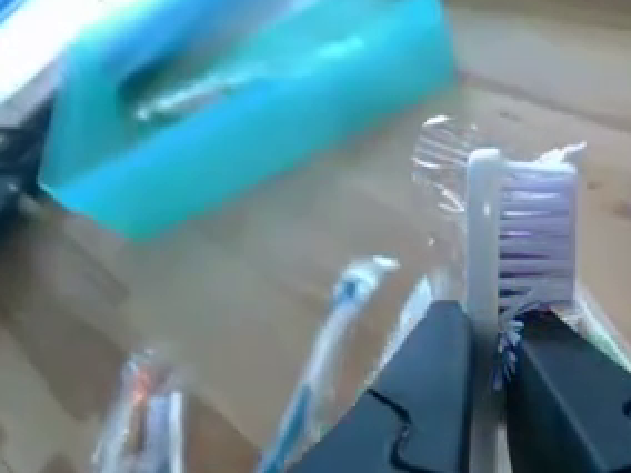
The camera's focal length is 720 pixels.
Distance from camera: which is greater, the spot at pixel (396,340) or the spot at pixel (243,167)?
The spot at pixel (243,167).

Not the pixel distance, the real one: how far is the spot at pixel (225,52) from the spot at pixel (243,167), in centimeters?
16.2 cm.

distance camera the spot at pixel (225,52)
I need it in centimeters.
55.9 cm.

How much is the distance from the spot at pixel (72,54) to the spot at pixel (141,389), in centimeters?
27.3 cm.

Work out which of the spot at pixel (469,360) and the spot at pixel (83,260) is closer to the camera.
The spot at pixel (469,360).

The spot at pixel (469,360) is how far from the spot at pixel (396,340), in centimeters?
23.7 cm.

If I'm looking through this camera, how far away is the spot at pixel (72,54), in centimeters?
53.9 cm.

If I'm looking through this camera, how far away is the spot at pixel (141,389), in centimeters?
38.4 cm.

